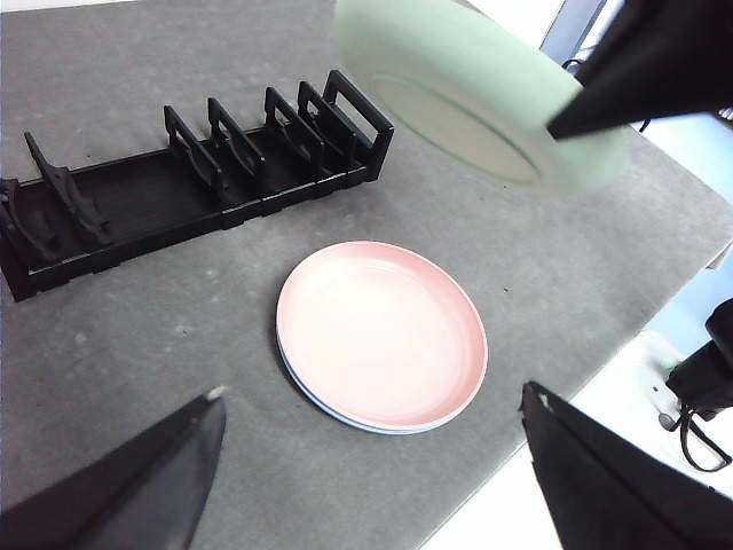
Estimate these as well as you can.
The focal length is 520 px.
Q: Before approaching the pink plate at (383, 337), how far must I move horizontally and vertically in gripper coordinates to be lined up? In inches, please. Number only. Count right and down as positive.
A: 0.3, 6.4
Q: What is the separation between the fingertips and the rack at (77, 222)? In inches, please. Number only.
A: 17.4
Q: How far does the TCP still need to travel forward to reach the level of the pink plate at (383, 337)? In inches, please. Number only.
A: 13.7
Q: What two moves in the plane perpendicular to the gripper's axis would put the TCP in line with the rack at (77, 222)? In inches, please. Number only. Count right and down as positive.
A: -10.5, 1.9
